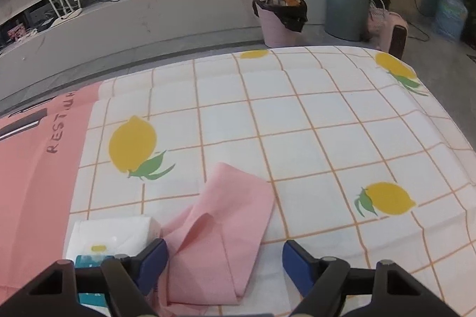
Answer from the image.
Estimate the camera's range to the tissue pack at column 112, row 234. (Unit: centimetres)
12.9 centimetres.
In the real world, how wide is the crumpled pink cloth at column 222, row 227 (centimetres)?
6.1 centimetres.
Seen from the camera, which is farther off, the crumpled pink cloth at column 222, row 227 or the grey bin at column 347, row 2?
The grey bin.
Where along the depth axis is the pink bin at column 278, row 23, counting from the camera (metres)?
0.949 metres.
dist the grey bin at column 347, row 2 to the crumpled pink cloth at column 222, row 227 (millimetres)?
1381 millimetres.
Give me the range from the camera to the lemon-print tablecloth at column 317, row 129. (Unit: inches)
8.2 inches.
